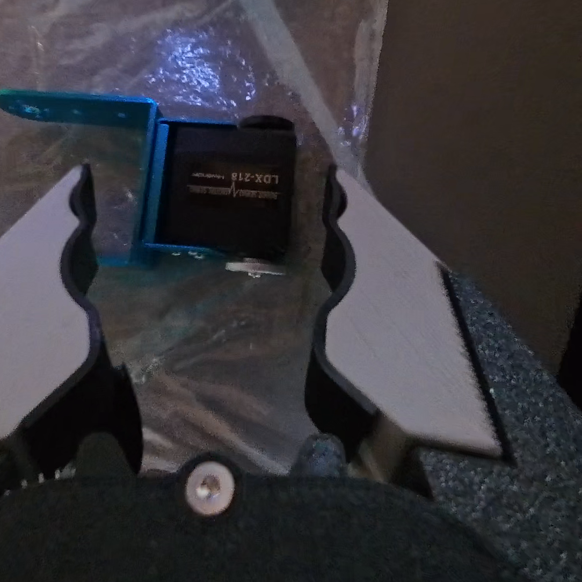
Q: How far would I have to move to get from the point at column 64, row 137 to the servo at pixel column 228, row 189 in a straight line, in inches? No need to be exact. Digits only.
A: 3
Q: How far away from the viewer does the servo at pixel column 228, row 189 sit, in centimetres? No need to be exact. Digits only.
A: 13
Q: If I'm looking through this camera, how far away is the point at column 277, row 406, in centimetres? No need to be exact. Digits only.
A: 15
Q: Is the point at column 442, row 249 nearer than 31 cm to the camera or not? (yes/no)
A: yes
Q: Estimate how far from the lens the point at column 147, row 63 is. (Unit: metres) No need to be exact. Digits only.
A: 0.15
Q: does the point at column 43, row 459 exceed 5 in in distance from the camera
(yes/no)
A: no
